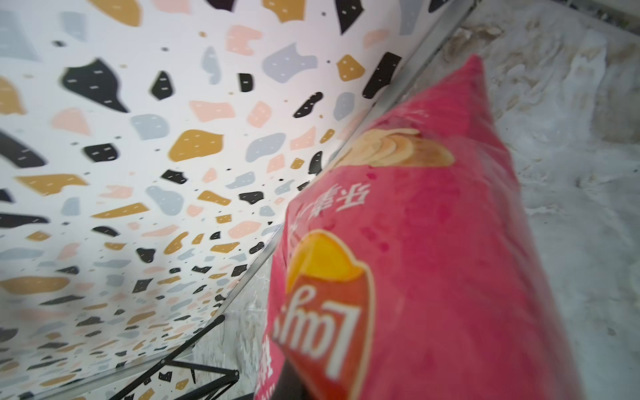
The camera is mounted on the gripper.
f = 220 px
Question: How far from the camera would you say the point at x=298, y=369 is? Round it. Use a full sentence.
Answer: The point at x=298, y=369 sits 6 centimetres from the camera.

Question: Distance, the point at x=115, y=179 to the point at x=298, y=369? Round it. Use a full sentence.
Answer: Measured in 3D, the distance from the point at x=115, y=179 to the point at x=298, y=369 is 30 centimetres.

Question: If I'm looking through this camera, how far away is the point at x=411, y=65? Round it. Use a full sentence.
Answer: The point at x=411, y=65 has a depth from the camera of 27 centimetres.

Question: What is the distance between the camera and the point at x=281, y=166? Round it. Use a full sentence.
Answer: The point at x=281, y=166 has a depth from the camera of 35 centimetres.

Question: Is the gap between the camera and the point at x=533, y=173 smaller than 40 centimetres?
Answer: yes

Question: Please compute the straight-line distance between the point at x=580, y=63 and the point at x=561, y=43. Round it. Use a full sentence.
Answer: Going straight from the point at x=580, y=63 to the point at x=561, y=43 covers 2 centimetres.

